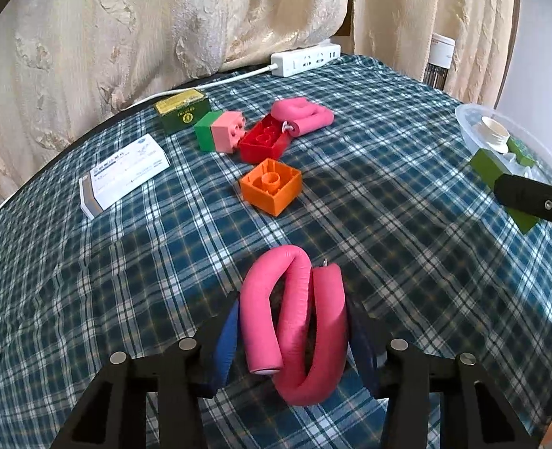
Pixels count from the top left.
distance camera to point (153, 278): 15 centimeters
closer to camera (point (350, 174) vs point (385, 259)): Point (385, 259)
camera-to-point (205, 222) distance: 17 centimeters
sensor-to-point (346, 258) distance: 15 centimeters
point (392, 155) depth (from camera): 21 centimeters
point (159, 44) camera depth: 29 centimeters
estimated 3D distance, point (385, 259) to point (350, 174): 8 centimeters
